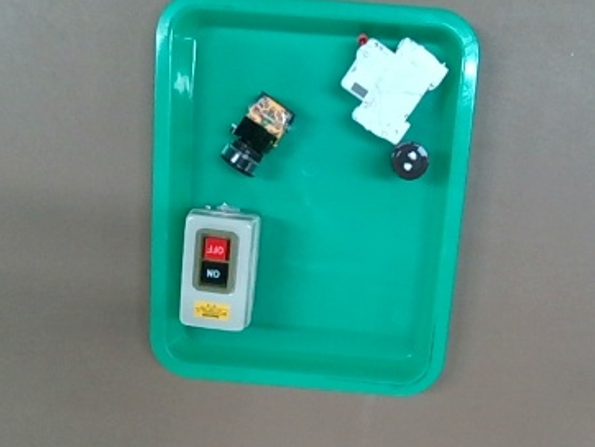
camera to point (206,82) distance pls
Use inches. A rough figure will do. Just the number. 22
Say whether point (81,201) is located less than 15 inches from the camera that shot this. no
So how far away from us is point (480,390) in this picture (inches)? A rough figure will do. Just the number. 23
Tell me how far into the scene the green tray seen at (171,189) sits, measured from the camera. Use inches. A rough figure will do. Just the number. 22
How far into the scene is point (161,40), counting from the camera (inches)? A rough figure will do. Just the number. 21
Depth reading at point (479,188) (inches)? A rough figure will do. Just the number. 22
